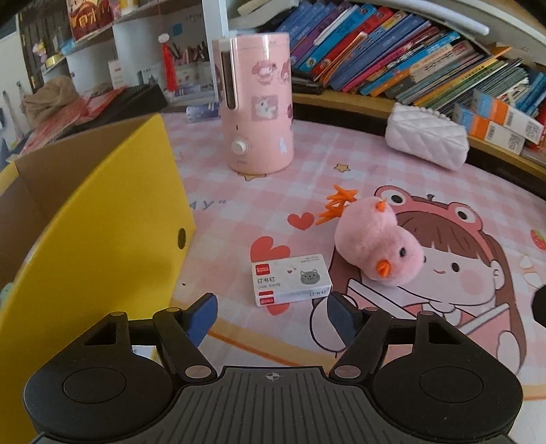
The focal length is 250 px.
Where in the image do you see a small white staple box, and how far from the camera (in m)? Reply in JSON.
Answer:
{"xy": [291, 279], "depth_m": 0.176}

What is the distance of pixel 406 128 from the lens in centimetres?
28.5

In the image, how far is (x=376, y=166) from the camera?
30.0cm

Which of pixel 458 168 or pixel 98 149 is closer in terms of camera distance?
pixel 98 149

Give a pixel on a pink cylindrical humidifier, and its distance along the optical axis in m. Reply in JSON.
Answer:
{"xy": [256, 102], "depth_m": 0.229}

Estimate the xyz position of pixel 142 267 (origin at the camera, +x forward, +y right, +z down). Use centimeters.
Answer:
(14.4, -8.3, 2.0)

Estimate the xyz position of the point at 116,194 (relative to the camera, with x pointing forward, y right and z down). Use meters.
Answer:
(0.117, -0.085, -0.023)

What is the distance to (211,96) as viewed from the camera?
56.1 centimetres

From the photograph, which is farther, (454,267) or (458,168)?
(458,168)

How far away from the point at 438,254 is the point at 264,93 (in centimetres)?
22.7

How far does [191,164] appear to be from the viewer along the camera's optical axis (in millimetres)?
323

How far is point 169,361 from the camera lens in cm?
6.5

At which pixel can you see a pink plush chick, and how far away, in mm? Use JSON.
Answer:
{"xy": [377, 248], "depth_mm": 163}

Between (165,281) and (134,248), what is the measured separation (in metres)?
0.05

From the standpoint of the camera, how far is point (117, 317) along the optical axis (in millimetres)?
84

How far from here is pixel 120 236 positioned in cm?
12.2

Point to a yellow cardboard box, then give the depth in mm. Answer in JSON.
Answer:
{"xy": [92, 232], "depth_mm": 99}

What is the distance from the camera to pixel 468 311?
157mm

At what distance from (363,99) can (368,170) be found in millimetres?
201

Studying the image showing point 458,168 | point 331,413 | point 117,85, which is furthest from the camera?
point 117,85

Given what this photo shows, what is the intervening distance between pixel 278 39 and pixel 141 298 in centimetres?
24.9
